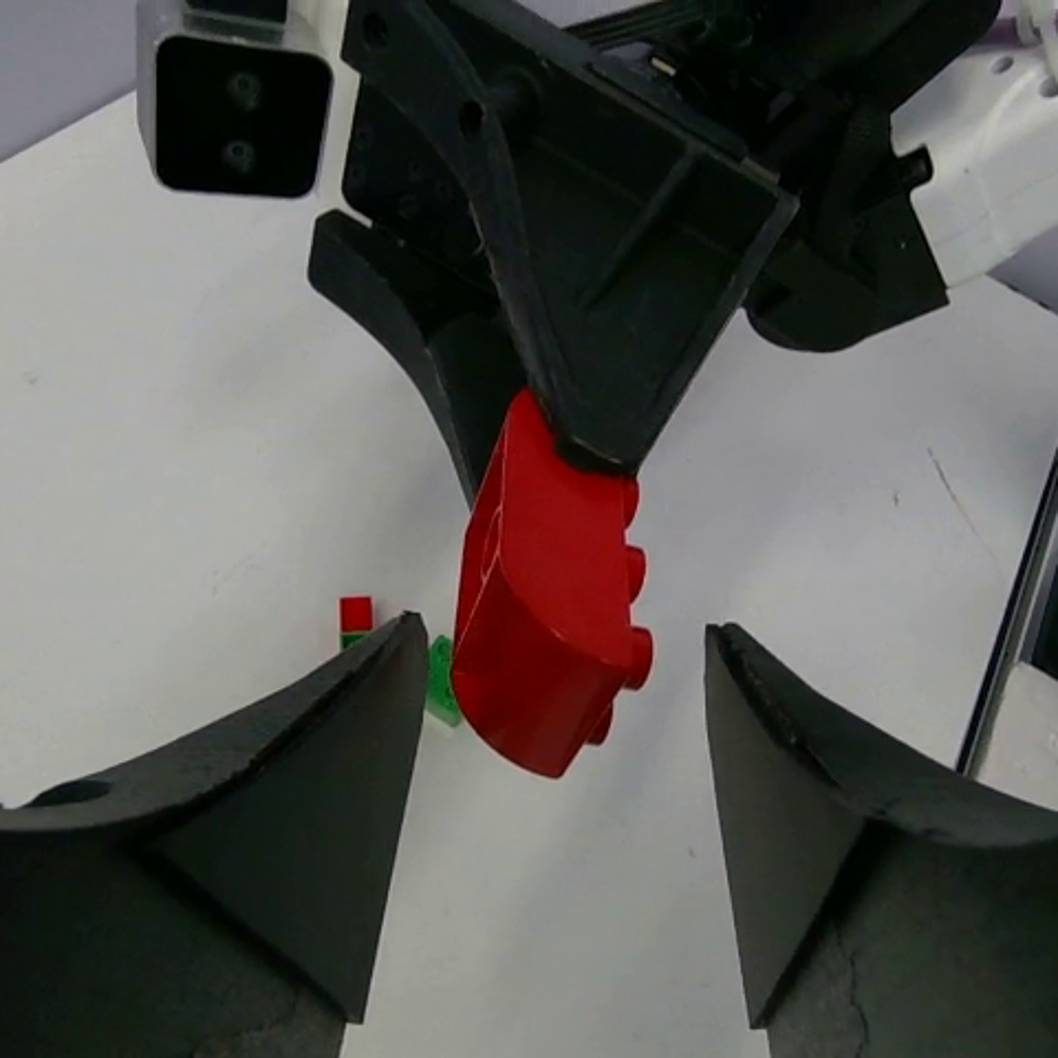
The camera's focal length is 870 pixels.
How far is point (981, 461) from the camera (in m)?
0.600
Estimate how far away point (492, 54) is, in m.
0.170
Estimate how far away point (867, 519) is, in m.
0.554
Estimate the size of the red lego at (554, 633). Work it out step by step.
Physical size: about 4.6 cm
Opposite edges: (541, 771), (571, 469)
Size in the image = sqrt((571 - 541)^2 + (771 - 469)^2) = 303 px
